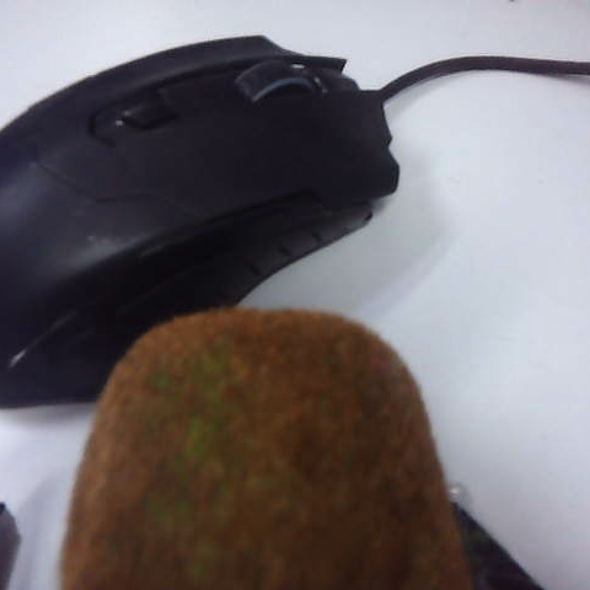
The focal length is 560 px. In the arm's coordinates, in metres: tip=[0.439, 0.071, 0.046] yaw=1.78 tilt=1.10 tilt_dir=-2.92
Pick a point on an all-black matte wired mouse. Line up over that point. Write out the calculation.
All-black matte wired mouse: pixel (144, 209)
Where the gripper would land: (236, 527)
Error right in the picture: about -0.020 m
Error up in the picture: about 0.052 m
Picture right, in the arm's axes = (cos(yaw), sin(yaw)) = (cos(1.78), sin(1.78)) = (-0.208, 0.978)
Picture up, in the arm's axes = (-sin(yaw), cos(yaw)) = (-0.978, -0.208)
Move = error right * picture right + error up * picture up = -0.020 * (-0.208, 0.978) + 0.052 * (-0.978, -0.208) = (-0.047, -0.030) m
New position = tip + move = (0.439, 0.071) + (-0.047, -0.030) = (0.392, 0.041) m
Distance to move = sqrt((-0.047)^2 + (-0.030)^2) = 0.056 m
Lined up already (within 0.02 m)? 0.056 >= 0.02, so no
